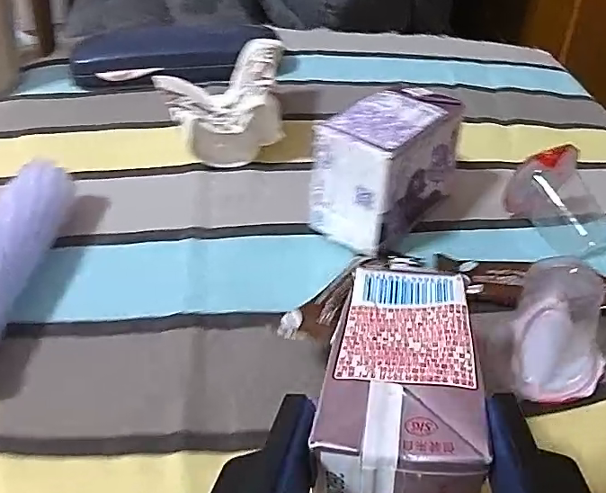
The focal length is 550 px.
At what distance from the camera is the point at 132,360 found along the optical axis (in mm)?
190

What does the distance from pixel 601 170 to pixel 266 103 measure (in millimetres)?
201

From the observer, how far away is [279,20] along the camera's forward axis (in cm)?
61.8

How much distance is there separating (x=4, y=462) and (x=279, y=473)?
0.120 m

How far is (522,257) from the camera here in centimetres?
23.5

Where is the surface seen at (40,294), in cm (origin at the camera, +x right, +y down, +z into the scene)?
(-11.0, 1.9, 21.2)

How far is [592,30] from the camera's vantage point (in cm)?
62.1

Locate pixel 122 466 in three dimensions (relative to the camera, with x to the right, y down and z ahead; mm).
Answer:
(-59, 67, 158)

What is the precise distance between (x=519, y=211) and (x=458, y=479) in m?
0.187

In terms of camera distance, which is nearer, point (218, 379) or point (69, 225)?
point (218, 379)

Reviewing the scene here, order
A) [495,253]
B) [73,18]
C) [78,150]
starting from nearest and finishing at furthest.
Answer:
[495,253] → [78,150] → [73,18]

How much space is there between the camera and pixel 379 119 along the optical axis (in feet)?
0.717

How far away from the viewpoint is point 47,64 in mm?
383

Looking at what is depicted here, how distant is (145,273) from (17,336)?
0.060 metres

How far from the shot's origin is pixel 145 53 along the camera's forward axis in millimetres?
345

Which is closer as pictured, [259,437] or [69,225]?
[259,437]

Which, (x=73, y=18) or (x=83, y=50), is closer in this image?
(x=83, y=50)

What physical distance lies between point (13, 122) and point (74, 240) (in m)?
0.139

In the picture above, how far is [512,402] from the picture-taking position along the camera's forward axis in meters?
0.105

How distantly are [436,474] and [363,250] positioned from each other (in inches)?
5.41

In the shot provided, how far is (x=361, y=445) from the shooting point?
0.336ft

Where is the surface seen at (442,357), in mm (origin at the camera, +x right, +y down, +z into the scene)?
(31, 25, 121)

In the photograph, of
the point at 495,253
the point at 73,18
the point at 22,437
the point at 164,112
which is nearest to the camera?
the point at 22,437
